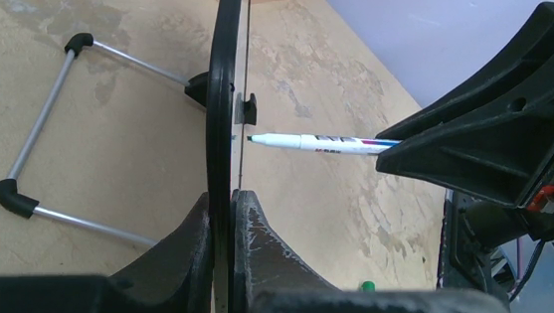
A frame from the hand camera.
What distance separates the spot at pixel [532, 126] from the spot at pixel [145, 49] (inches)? 11.9 in
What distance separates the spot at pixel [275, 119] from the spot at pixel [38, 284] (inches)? 16.8 in
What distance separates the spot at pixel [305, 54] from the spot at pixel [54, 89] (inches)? 14.8 in
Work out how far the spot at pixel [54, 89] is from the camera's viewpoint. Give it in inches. 11.3 in
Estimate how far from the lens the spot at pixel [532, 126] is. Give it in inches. 8.9 in
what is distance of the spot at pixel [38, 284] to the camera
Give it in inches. 1.3 in
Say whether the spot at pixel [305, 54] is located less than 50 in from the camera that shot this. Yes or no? yes
